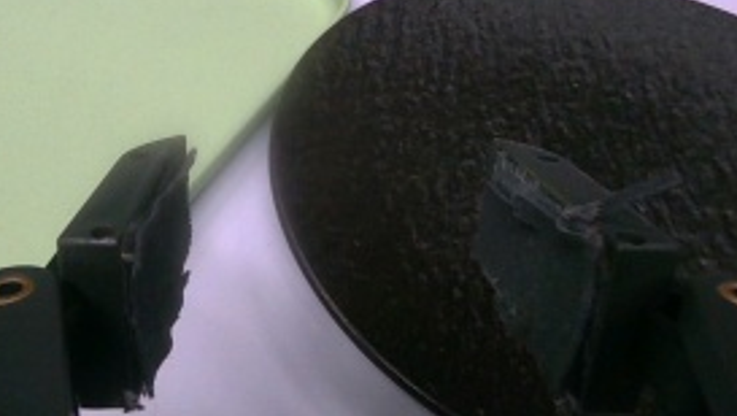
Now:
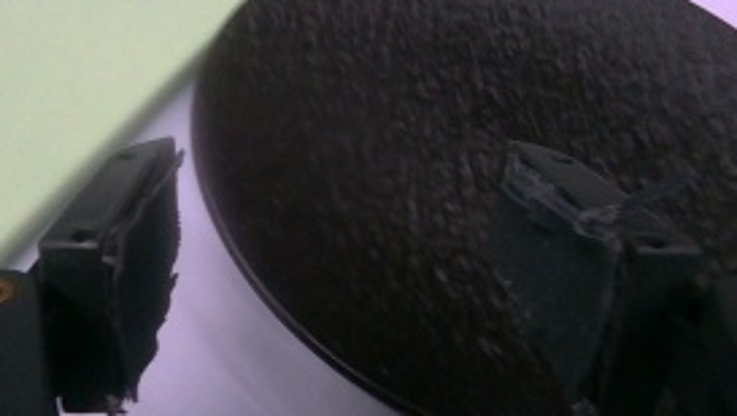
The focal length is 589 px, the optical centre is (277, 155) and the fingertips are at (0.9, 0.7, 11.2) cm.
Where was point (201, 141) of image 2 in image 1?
[278, 185]
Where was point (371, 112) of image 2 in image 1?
[441, 150]
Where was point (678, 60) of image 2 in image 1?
out of view
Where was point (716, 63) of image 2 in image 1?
out of view
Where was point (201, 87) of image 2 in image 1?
[275, 131]
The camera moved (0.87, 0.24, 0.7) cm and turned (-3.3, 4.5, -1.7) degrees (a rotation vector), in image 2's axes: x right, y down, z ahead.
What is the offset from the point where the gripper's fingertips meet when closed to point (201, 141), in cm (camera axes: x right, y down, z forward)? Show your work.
Match in image 1: (278, 185)
Lens distortion: small
Without the rotation = (278, 185) rotated by (3.3, -4.5, 1.7) degrees = (231, 150)
Shift in x = 231 - 201 = 30 px
Pixels from centre = 231 - 277 = -46 px
Depth = (focal length · move right - pixels from centre · move ahead) / shift = (589 · 0.87 - (-46) · 0.7) / 30 = (512.43 - (-32.2)) / 30 = 544.63 / 30 = 18.2 cm
Right of the camera = (x - centre x) · depth / focal length = (201 - 277) · 18.2 / 589 = -2.3 cm
Down from the camera = (y - centre y) · depth / focal length = (141 - 155) · 18.2 / 589 = -0.4 cm
From the fingertips = (right, down, depth) - fingertips = (-2.3, -0.4, 18.2) - (0.9, 0.7, 11.2) = (-3.2, -1.1, 7.0) cm
If I closed now, would that point be between the fingertips? no
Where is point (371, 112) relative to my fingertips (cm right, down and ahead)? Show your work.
Match in image 1: (441, 150)
Lens distortion: small
Without the rotation = (441, 150) rotated by (3.3, -4.5, 1.7) degrees = (393, 121)
Shift in x = 393 - 371 = 22 px
Pixels from centre = 393 - 277 = 116 px
Depth = (focal length · move right - pixels from centre · move ahead) / shift = (589 · 0.87 - 116 · 0.7) / 22 = (512.43 - 81.2) / 22 = 431.23 / 22 = 19.6 cm
Right of the camera = (x - centre x) · depth / focal length = (371 - 277) · 19.6 / 589 = 3.1 cm
Down from the camera = (y - centre y) · depth / focal length = (112 - 155) · 19.6 / 589 = -1.4 cm
From the fingertips = (right, down, depth) - fingertips = (3.1, -1.4, 19.6) - (0.9, 0.7, 11.2) = (2.2, -2.1, 8.4) cm
If I closed now, would that point be between the fingertips? no
